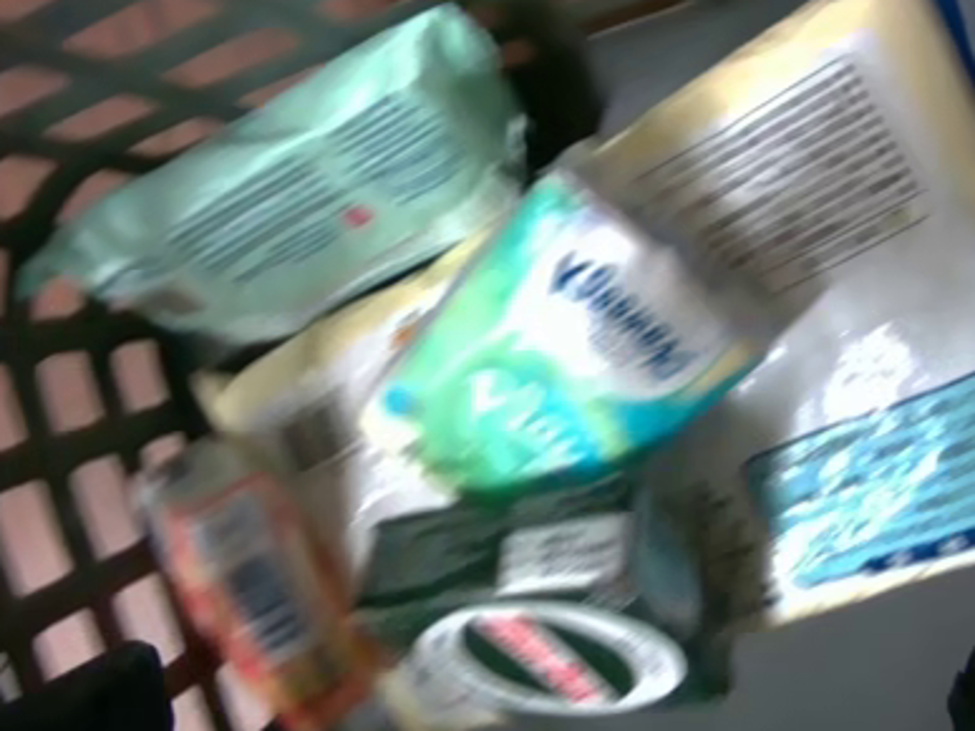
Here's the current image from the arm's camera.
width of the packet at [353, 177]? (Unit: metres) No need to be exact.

About 0.05 m across.

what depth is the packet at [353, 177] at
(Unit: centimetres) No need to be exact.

It's 18 cm away.

